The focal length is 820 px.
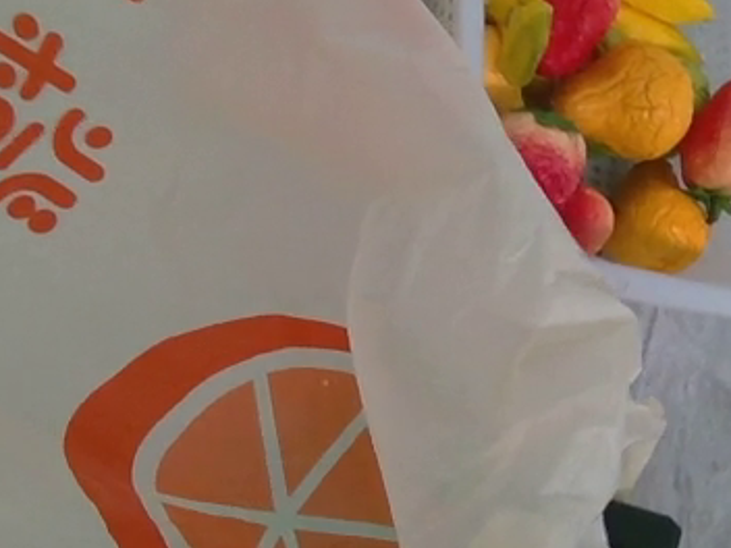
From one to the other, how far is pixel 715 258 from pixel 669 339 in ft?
0.254

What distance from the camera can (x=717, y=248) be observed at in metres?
0.501

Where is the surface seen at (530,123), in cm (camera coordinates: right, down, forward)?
(8.4, -7.6, 40.6)

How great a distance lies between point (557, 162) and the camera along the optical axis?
1.325 ft

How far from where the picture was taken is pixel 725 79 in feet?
1.721

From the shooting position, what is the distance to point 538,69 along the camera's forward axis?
1.441 ft

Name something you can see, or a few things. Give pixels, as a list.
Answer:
- bag (497,407)

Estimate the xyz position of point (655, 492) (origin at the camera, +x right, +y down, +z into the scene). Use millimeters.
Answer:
(193, 146, 520)

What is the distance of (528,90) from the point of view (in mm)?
448

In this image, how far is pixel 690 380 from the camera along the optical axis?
21.85 inches

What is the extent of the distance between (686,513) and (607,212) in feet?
0.748

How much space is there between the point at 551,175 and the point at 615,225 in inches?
4.46

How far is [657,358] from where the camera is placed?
54.2 cm

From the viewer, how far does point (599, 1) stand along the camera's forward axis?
0.434 metres
